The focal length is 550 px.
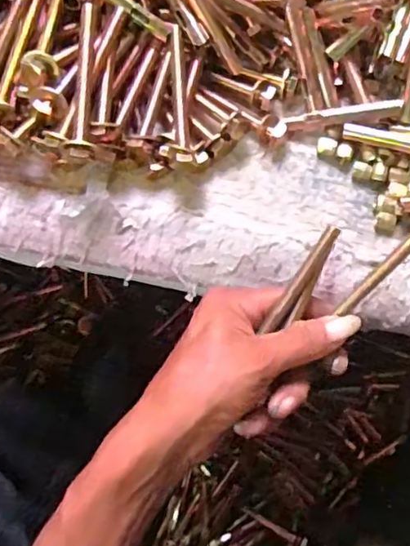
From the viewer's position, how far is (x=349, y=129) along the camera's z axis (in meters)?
0.382

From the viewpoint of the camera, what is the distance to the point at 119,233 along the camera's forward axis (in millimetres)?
383

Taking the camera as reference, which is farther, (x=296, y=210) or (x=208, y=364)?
(x=296, y=210)

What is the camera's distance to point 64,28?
1.243 feet

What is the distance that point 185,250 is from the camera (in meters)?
0.378

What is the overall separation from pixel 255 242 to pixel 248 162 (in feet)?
0.208

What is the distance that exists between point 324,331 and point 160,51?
0.226 meters

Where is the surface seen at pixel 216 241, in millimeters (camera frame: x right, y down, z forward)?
(9, -22, 378)

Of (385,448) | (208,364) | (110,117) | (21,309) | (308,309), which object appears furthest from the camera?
(21,309)

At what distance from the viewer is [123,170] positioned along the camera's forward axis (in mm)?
391

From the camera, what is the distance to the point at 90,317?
80.2cm

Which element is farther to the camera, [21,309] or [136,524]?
[21,309]

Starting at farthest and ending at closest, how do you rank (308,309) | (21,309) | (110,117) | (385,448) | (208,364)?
(21,309) > (385,448) > (110,117) > (308,309) > (208,364)

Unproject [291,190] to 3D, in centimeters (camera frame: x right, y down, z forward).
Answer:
(6.2, -6.0, 38.8)

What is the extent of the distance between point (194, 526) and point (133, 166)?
0.515 meters

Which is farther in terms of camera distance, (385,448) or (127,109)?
(385,448)

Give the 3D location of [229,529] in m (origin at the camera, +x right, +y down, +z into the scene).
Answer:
(0.034, 0.314, 0.713)

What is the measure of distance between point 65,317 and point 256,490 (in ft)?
1.119

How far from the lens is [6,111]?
37.9cm

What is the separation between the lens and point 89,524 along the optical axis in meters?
0.297

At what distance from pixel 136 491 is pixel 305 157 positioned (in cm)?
24.1

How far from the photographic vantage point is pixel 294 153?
1.291 ft

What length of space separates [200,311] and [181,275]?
53 mm
